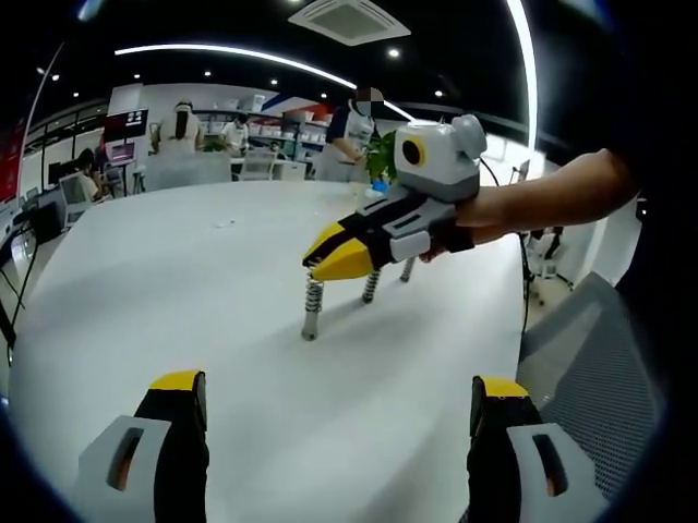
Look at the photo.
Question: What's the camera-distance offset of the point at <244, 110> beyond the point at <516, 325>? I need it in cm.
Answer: about 315.1cm

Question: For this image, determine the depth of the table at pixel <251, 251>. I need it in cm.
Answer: about 37.1cm

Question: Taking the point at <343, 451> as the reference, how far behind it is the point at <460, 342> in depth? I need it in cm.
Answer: about 13.0cm

